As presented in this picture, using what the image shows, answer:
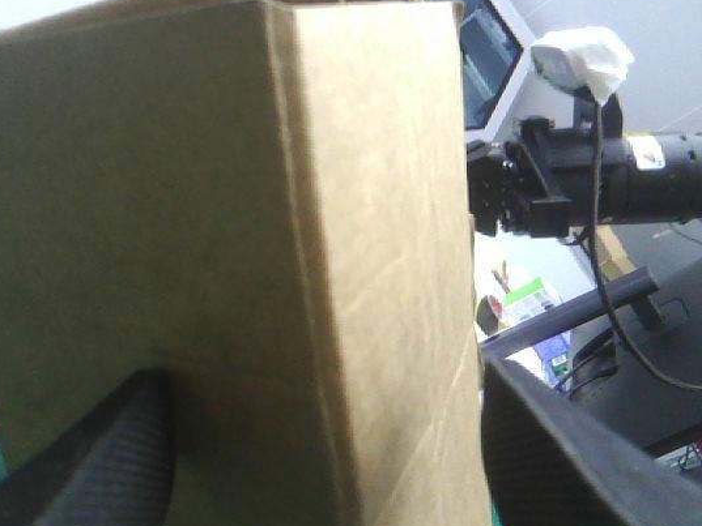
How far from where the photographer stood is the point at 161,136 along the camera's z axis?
0.097 m

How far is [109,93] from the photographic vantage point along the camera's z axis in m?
0.099

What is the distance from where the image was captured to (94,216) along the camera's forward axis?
110mm

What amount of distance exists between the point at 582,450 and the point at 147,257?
7.2 cm

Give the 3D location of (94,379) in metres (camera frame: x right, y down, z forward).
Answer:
(-0.051, 0.023, 0.127)

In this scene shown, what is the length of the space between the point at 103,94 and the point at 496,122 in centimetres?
392.2

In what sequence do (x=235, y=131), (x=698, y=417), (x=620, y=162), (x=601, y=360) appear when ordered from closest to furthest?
(x=235, y=131)
(x=620, y=162)
(x=698, y=417)
(x=601, y=360)

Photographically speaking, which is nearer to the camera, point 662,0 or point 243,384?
point 243,384

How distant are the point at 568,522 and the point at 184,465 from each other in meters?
0.070

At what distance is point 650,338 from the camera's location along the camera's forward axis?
1.039 meters

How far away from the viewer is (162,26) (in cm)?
9.0

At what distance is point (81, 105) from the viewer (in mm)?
102

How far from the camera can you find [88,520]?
81mm

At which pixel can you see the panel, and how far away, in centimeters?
[208, 247], 10.1 centimeters

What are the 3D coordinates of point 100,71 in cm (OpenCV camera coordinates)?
(-3.9, -3.0, 9.8)

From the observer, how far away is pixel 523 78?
373.3 cm

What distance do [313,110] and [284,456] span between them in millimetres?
59

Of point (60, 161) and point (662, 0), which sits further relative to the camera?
point (662, 0)
